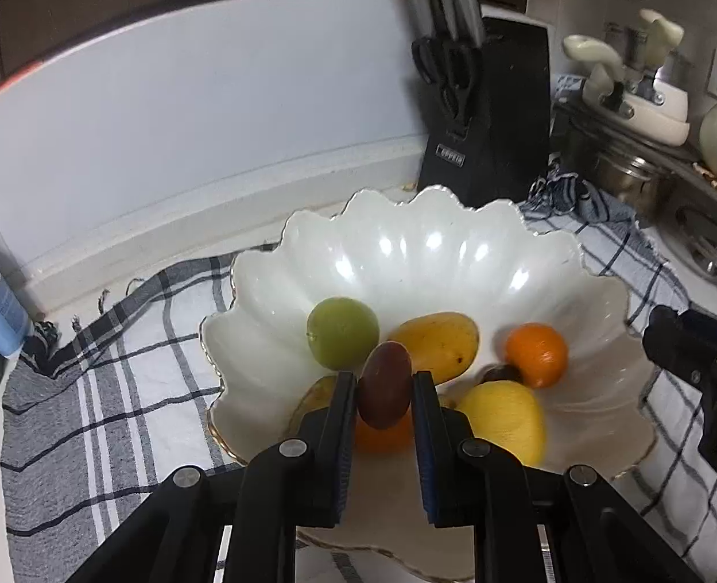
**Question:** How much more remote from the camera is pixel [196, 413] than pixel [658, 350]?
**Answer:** 11.6 centimeters

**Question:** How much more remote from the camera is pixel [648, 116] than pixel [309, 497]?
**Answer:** 22.6 centimeters

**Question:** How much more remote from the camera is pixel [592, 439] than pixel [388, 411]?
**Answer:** 5.5 centimeters

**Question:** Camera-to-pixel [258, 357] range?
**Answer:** 22.1 centimeters

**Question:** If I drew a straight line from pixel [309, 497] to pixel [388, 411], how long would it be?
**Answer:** 5.0 centimeters

